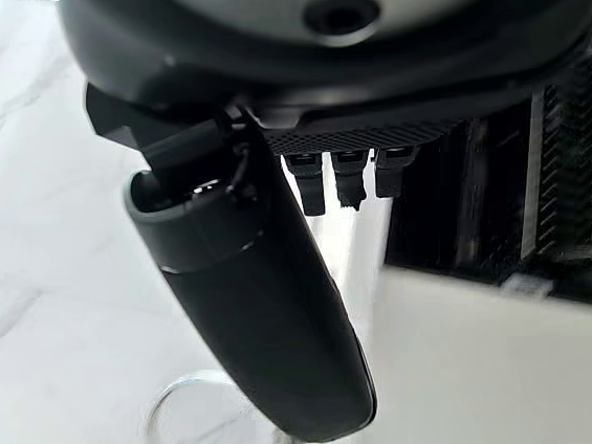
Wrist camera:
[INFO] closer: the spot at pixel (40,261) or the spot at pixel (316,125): The spot at pixel (316,125)
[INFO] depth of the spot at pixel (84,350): 0.526 meters
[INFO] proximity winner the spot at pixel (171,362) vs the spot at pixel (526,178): The spot at pixel (526,178)
